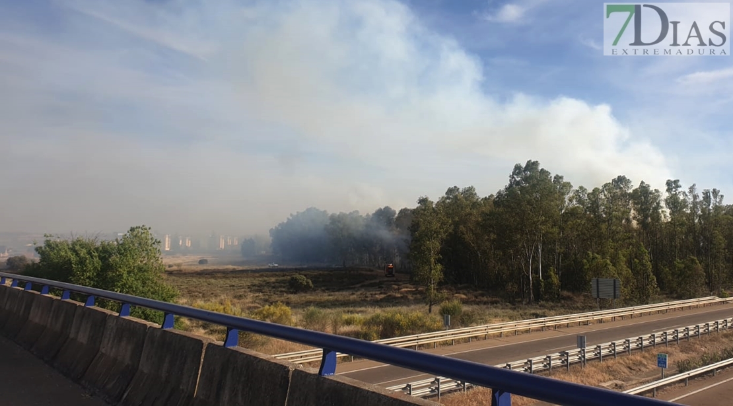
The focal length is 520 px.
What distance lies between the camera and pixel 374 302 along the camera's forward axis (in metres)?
58.3

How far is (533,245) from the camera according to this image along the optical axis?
5959 cm

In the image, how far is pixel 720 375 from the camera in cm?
2122

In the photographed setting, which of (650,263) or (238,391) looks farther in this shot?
(650,263)

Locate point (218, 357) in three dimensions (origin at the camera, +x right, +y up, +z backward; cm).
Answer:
(-150, -157, -527)

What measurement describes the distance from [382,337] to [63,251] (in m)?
16.7

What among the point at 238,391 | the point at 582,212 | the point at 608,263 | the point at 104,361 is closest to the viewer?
the point at 238,391

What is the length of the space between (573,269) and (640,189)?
20.2 metres

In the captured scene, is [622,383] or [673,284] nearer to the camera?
[622,383]

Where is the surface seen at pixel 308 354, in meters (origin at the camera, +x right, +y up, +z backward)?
(-2.16, -5.58, -19.17)

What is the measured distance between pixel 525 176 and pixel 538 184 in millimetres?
3181

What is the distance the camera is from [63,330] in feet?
31.4

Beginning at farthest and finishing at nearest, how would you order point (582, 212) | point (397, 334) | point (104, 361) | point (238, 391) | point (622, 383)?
point (582, 212) → point (397, 334) → point (622, 383) → point (104, 361) → point (238, 391)

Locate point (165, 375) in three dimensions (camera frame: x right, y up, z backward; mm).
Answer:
(-2308, -1978, -5961)

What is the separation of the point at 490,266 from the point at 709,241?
31.0 metres

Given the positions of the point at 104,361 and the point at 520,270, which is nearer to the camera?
the point at 104,361

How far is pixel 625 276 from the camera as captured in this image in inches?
2202

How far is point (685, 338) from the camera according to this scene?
29109mm

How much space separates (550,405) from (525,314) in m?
28.9

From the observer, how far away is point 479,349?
25312 millimetres

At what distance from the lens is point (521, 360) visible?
65.8ft

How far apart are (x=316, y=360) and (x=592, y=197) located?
57.7 meters

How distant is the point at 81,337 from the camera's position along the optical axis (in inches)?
341
